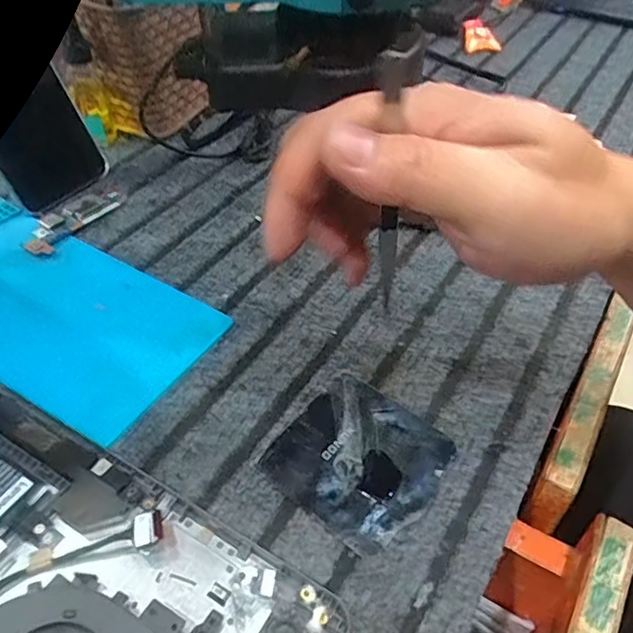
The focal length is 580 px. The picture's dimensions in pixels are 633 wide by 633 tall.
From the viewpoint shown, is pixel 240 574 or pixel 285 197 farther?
pixel 240 574

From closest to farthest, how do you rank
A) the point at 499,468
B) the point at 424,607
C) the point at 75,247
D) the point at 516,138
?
the point at 516,138 < the point at 424,607 < the point at 499,468 < the point at 75,247

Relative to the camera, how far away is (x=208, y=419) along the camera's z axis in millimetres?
307

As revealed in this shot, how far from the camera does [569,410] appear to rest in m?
0.32

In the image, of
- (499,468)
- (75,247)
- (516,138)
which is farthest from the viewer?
(75,247)

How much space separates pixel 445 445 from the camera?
297mm

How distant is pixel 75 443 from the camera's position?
0.932 ft

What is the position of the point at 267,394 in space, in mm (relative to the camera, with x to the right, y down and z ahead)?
(-27, 43, 319)

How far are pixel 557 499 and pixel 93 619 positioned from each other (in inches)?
8.61

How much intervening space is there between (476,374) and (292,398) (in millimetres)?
105

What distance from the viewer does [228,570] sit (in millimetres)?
248

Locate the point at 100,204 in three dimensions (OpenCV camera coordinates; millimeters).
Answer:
(-159, -83, 428)

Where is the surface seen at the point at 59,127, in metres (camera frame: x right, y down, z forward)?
(-0.190, -0.140, 0.431)

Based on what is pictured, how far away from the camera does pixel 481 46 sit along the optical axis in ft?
2.12

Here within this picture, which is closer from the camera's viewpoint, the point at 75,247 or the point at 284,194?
the point at 284,194

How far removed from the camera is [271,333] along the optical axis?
0.35 metres

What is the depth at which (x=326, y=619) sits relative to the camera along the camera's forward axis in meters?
0.23

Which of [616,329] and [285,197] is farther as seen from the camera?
[616,329]

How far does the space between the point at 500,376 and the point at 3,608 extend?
0.26 metres

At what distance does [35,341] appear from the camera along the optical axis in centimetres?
33.9

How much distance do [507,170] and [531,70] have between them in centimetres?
49.0

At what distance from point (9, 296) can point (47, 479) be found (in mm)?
142

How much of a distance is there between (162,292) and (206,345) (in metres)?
0.05
